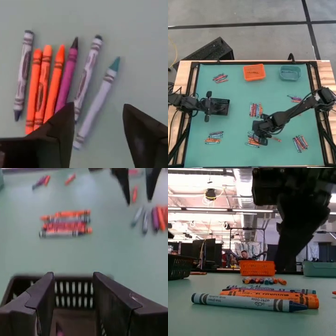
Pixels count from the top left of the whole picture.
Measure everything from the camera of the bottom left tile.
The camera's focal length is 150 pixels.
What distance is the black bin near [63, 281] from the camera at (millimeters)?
Around 170 mm.
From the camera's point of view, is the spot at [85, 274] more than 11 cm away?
yep
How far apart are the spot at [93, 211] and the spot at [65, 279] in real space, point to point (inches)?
I'd say 10.2 in.
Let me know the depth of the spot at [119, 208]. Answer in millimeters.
393 mm or so.
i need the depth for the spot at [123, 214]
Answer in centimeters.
About 37.2 cm.
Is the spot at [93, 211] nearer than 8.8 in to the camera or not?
nope
